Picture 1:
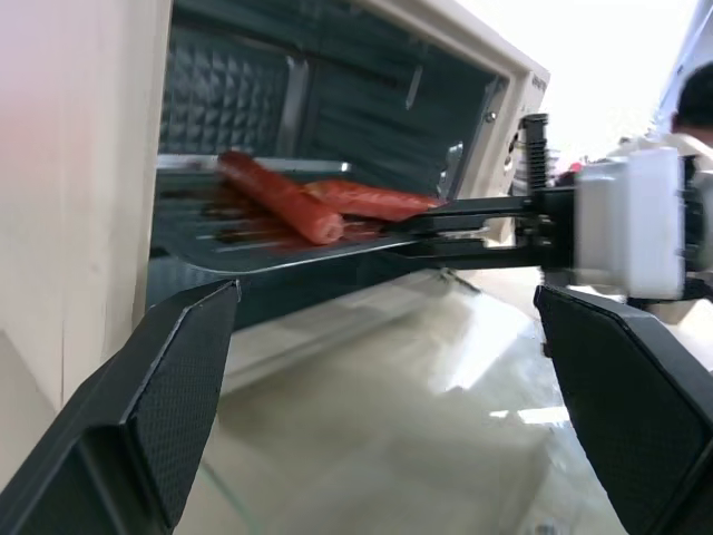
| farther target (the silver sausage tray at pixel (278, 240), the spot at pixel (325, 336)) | The spot at pixel (325, 336) |
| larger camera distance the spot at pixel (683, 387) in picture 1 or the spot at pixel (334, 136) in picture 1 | The spot at pixel (334, 136) in picture 1 |
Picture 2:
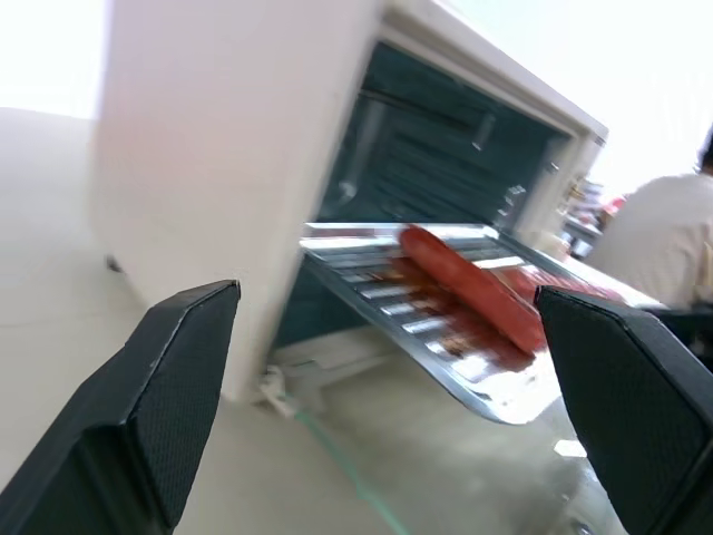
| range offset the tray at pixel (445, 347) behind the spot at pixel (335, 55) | 5.2 centimeters |
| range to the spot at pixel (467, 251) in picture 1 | 21.0 centimeters |
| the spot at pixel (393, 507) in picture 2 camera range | 21.5 centimeters |
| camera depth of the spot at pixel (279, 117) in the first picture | 40.3 centimeters |
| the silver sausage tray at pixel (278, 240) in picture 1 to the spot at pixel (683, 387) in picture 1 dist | 16.7 centimeters |
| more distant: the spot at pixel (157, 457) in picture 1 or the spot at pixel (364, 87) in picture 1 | The spot at pixel (364, 87) in picture 1 |
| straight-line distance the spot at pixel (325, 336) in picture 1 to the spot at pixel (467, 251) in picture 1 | 10.7 centimeters |
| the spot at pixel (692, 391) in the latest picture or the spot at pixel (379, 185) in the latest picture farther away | The spot at pixel (379, 185) in the latest picture |
